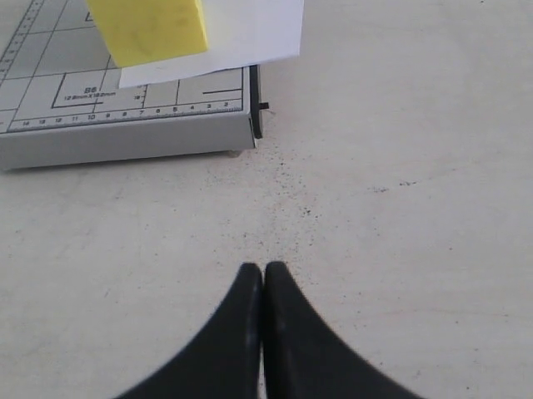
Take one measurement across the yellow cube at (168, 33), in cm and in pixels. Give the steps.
Physical size ≈ 6.1 cm
Endpoints: (102, 33), (206, 33)
Size in pixels = 206 - 102 = 104 px
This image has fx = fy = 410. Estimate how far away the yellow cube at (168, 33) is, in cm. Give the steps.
Depth = focal length × physical size / size in pixels = 410 × 6.1 / 104 = 24.0 cm
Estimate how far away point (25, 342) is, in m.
0.208
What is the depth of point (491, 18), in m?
0.313
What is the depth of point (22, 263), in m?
0.235
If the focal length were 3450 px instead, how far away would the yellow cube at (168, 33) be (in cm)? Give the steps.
Depth = focal length × physical size / size in pixels = 3450 × 6.1 / 104 = 202.4 cm
